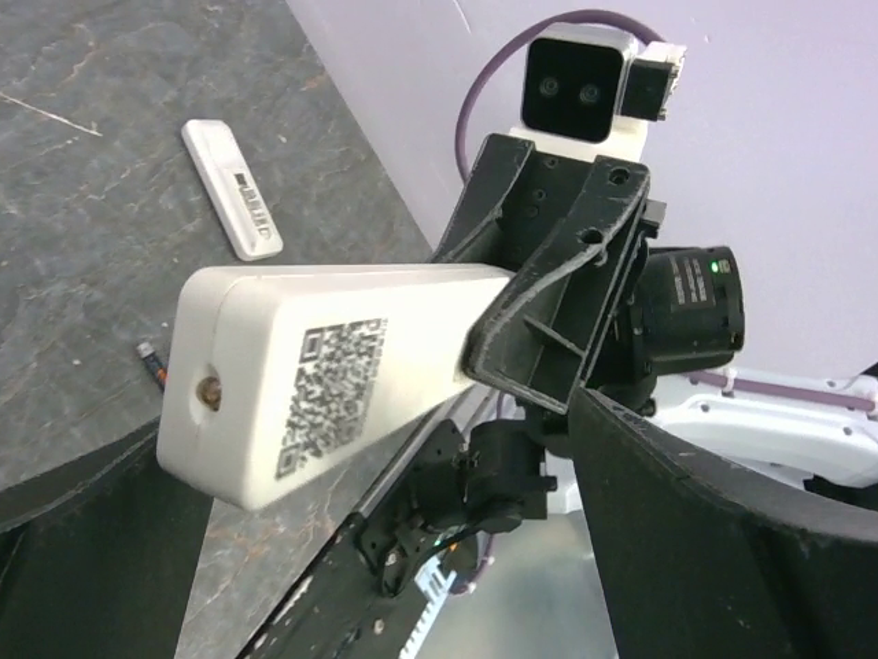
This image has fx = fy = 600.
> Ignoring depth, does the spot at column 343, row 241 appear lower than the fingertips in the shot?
No.
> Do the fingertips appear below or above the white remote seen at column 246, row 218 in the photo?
Below.
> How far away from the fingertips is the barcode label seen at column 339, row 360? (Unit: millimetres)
52mm.
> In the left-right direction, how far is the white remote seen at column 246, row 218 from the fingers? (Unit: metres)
0.131m left.
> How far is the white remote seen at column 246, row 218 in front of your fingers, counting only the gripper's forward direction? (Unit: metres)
0.320m.
